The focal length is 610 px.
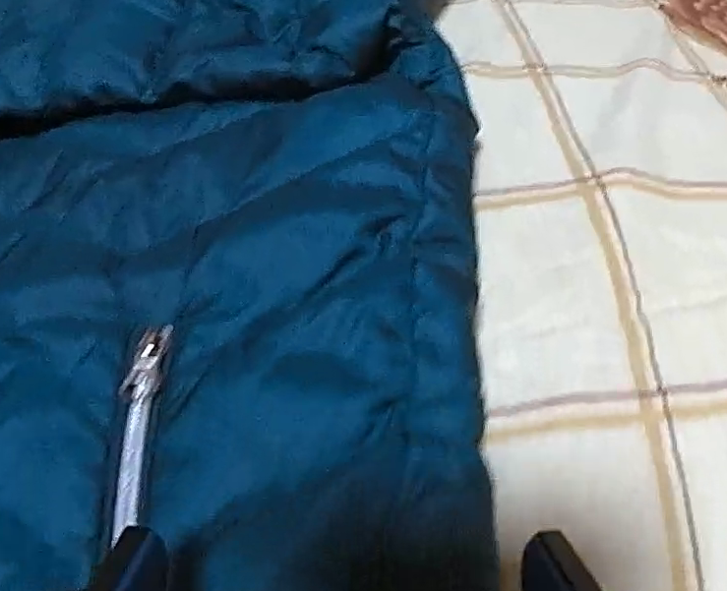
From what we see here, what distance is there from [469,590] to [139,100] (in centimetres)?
22.7

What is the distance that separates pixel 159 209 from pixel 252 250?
0.046 meters

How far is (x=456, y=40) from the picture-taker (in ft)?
1.016

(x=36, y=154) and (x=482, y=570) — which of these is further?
(x=36, y=154)

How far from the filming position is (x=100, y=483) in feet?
0.475

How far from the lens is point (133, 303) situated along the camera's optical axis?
183 mm

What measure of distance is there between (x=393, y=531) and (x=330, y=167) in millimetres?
126

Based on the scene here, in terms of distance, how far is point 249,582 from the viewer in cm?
12.2

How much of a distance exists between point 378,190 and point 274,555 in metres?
0.120

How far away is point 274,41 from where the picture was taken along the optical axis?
24.3 centimetres

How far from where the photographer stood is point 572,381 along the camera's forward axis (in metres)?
0.174

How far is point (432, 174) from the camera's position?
204mm

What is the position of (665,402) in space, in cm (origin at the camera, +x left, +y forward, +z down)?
(-9.3, 16.6, 3.0)

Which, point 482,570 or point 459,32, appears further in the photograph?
point 459,32

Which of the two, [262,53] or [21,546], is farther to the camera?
[262,53]

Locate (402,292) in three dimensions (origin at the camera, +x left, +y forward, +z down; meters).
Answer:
(-0.011, 0.172, -0.001)

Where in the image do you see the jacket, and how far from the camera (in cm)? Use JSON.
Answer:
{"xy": [90, 217], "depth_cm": 20.9}

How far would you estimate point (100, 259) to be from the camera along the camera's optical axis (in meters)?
0.196
